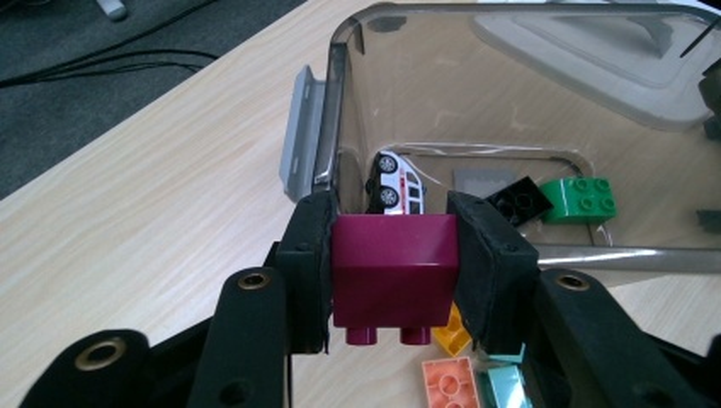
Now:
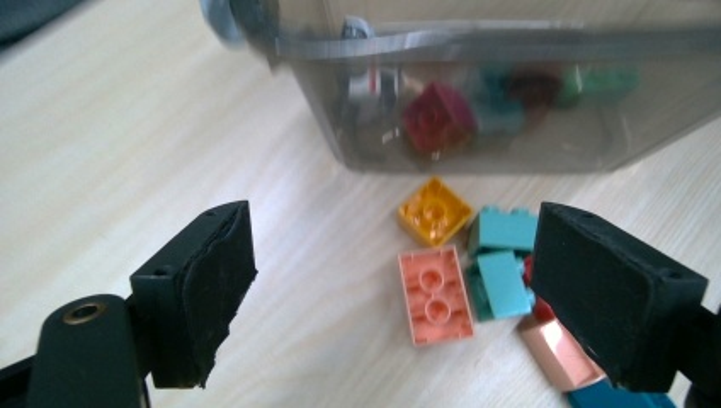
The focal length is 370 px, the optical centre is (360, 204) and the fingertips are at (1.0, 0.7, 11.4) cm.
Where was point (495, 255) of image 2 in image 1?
[503, 370]
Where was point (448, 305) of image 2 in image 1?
[462, 406]
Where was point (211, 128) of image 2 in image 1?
[259, 228]
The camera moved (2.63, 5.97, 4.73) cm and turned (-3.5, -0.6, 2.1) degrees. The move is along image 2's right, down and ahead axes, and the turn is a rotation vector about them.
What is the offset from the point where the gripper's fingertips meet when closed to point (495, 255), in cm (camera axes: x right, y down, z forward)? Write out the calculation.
Match in image 1: (503, 370)
Lens distortion: small
Corrected for the turn = (503, 370) rotated by (3.5, 0.6, -2.1) degrees = (509, 339)
Disparity in y = 339 - 255 = 84 px
Pixels from centre = 339 - 204 = 135 px
Depth = (focal length * move down - pixels from centre * move ahead) / disparity = (370 * 5.97 - 135 * 4.73) / 84 = (2208.9 - 638.55) / 84 = 1570.35 / 84 = 18.7 cm
Right of the camera = (x - centre x) * depth / focal length = (495 - 360) * 18.7 / 370 = 6.8 cm
Down from the camera = (y - centre y) * depth / focal length = (255 - 204) * 18.7 / 370 = 2.6 cm
Offset = (right, down, depth) - fingertips = (6.8, 2.6, 18.7) - (1.0, 0.7, 11.4) = (5.8, 1.9, 7.3) cm
Would the fingertips close on that exact spot? no
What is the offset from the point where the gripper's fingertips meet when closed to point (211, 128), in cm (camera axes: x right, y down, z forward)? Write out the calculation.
Match in image 1: (259, 228)
Lens distortion: small
Corrected for the turn = (259, 228) rotated by (3.5, 0.6, -2.1) degrees = (264, 209)
Disparity in y = 209 - 128 = 81 px
Pixels from centre = 209 - 204 = 5 px
Depth = (focal length * move down - pixels from centre * move ahead) / disparity = (370 * 5.97 - 5 * 4.73) / 81 = (2208.9 - 23.65) / 81 = 2185.25 / 81 = 27.0 cm
Right of the camera = (x - centre x) * depth / focal length = (211 - 360) * 27.0 / 370 = -10.9 cm
Down from the camera = (y - centre y) * depth / focal length = (128 - 204) * 27.0 / 370 = -5.5 cm
Offset = (right, down, depth) - fingertips = (-10.9, -5.5, 27.0) - (1.0, 0.7, 11.4) = (-11.9, -6.2, 15.6) cm
Would the fingertips close on that exact spot? no
